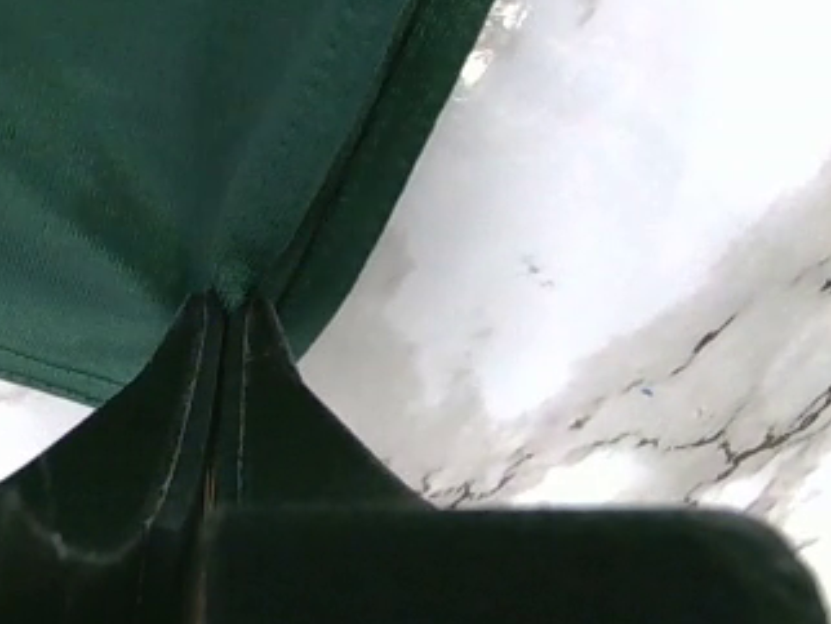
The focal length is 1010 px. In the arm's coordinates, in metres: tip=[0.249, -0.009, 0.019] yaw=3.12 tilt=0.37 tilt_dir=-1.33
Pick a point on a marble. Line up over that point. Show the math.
Marble: pixel (741, 233)
Going straight down, the gripper lands at: (238, 291)
Gap right in the picture ≈ 0.073 m
Gap up in the picture ≈ 0.014 m
Picture right, in the arm's axes = (cos(yaw), sin(yaw)) = (cos(3.12), sin(3.12)) = (-1.000, 0.022)
Picture up, in the arm's axes = (-sin(yaw), cos(yaw)) = (-0.022, -1.000)
Move = gap right × picture right + gap up × picture up = 0.073 × (-1.000, 0.022) + 0.014 × (-0.022, -1.000) = (-0.073, -0.012) m
New position = tip + move = (0.249, -0.009) + (-0.073, -0.012) = (0.176, -0.021) m
Distance to move = √((-0.073)² + (-0.012)²) = 0.074 m
Lined up to begin with (within 0.02 m)? 0.074 ≥ 0.02, so no
